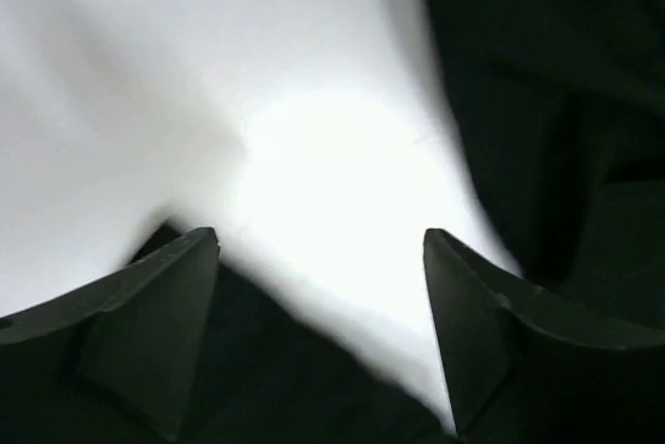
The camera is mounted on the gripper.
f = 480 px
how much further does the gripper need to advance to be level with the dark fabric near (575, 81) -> 6.2 in.
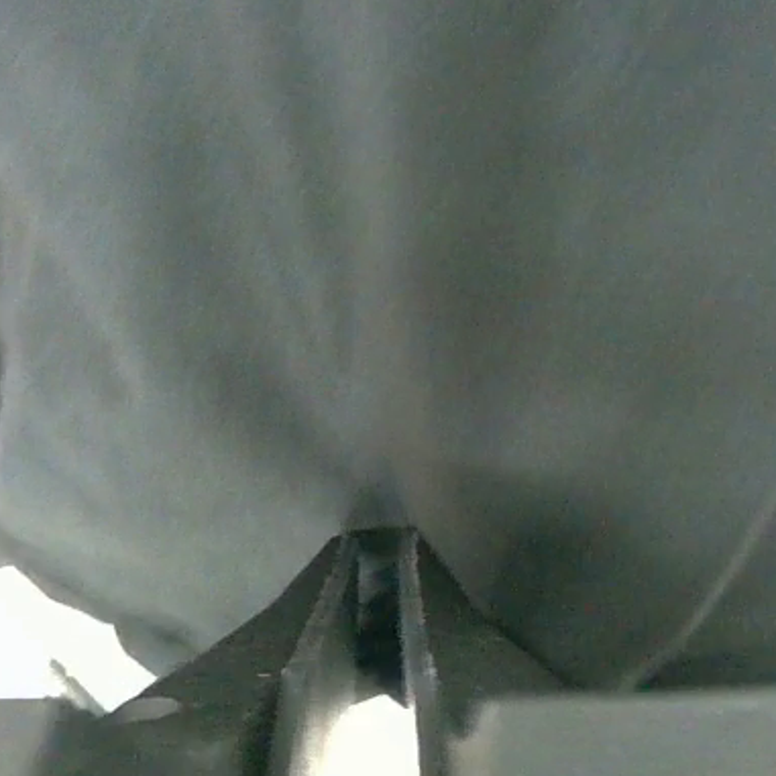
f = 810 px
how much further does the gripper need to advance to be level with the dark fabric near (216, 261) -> 1.9 in.
